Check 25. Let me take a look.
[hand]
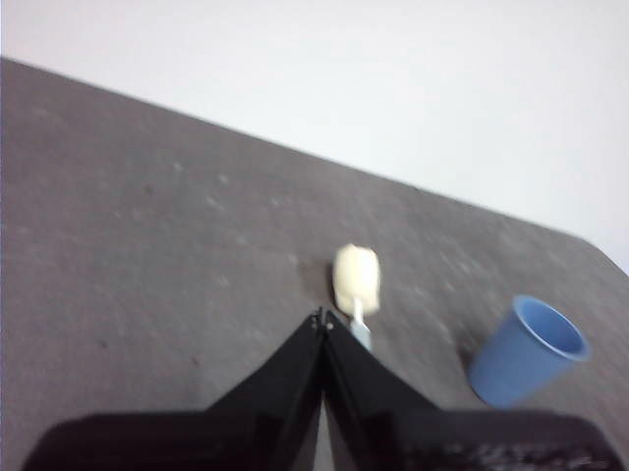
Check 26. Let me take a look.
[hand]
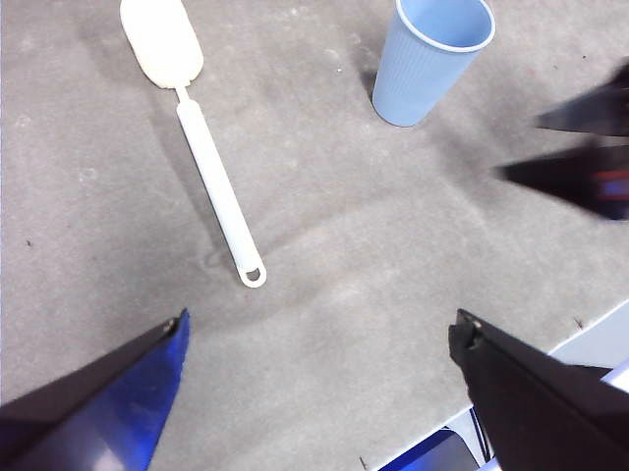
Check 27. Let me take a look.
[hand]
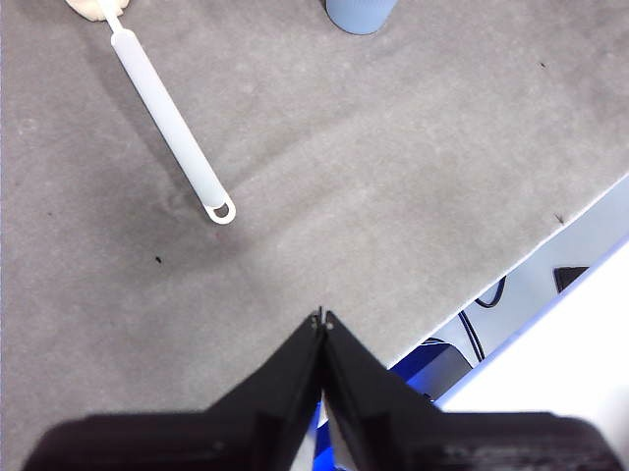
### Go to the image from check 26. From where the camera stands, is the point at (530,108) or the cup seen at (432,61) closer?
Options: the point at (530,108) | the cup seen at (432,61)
the cup seen at (432,61)

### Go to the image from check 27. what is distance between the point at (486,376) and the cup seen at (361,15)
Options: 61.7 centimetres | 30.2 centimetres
30.2 centimetres

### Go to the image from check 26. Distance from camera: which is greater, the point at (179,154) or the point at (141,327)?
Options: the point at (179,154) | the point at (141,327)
the point at (179,154)

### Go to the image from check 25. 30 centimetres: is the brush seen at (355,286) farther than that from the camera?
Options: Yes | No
Yes

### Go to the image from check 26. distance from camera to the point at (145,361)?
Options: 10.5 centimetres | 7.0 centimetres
10.5 centimetres

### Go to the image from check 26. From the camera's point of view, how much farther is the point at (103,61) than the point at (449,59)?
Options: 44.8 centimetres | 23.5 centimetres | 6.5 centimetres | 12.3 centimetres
6.5 centimetres

